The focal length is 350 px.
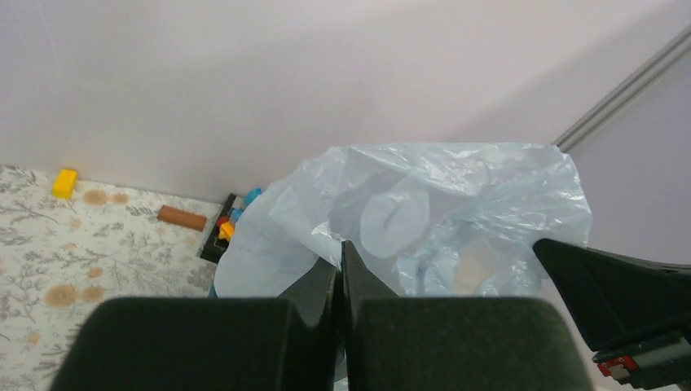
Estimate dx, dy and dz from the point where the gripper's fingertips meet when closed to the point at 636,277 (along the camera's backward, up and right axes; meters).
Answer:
(-0.067, -0.030, 0.183)

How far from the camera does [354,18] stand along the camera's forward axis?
53.2cm

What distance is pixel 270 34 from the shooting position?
1.735 ft

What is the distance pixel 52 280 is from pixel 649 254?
1.053 m

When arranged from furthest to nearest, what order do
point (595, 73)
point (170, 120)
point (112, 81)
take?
1. point (595, 73)
2. point (170, 120)
3. point (112, 81)

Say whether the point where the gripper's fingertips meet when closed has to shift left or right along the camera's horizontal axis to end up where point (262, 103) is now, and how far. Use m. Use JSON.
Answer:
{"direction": "left", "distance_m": 0.147}

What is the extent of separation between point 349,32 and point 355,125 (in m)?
0.187

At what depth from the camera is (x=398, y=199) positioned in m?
0.180

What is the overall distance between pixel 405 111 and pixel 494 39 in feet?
0.633

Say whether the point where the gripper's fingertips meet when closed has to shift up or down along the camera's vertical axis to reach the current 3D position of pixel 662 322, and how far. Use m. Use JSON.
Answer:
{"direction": "down", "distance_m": 0.052}

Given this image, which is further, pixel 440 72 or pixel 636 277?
pixel 440 72

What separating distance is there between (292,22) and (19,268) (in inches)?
22.57

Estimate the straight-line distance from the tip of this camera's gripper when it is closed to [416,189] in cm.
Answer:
5.7

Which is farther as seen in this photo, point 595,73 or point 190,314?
point 595,73

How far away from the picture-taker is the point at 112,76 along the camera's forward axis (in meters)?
0.537

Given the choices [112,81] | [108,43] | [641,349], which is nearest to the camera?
[641,349]

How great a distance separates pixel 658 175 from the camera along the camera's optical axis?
0.665 m

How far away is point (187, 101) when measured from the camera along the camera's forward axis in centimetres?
59.1

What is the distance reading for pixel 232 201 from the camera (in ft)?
2.543

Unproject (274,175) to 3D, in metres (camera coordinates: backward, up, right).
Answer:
(-0.762, 0.052, -0.158)

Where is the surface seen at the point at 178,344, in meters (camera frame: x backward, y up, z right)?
(-0.031, -0.013, -0.015)

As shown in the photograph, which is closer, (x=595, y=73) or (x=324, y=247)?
(x=324, y=247)

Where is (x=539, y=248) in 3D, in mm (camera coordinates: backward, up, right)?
(-258, -36, 143)

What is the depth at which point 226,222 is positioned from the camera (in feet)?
2.295

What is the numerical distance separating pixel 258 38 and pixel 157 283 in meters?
0.458

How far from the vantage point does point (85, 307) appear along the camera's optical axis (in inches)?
21.78

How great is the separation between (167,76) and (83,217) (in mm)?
315
